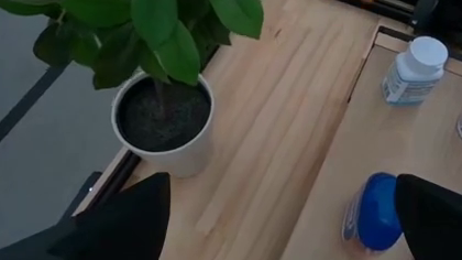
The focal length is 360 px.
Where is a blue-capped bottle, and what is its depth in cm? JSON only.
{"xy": [371, 231], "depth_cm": 29.5}
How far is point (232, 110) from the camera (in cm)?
60.9
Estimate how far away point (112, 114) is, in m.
0.450
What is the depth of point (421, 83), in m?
0.392
